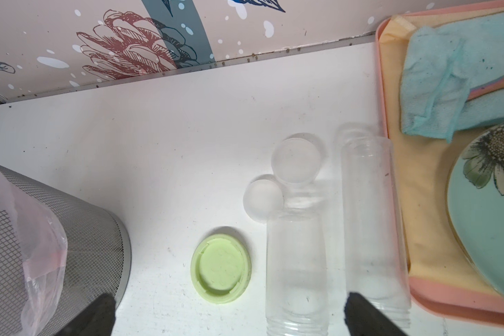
To face the blue cloth seen at 463,53 head-on, the hand should translate 30.3 cm to the right and 8.1 cm up.
From the end effector fingertips to the pink tray seen at 445,300 it is 27.5 cm.
In the photo, the green lid seen at 221,267 is found to the left of the gripper.
The approach depth from the fingertips to the green lid seen at 221,267 is about 16.2 cm.
